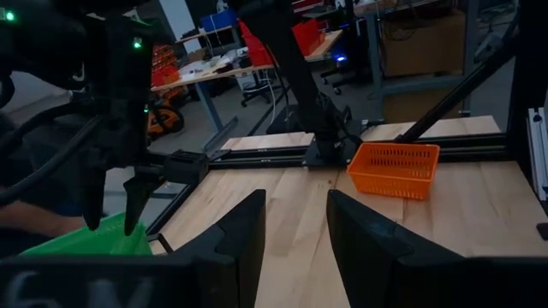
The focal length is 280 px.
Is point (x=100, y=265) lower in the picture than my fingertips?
yes
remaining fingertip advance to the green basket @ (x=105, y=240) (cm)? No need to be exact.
19
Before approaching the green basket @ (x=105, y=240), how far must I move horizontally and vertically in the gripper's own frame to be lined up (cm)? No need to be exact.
22 left, 16 down
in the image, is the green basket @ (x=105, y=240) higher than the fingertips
no
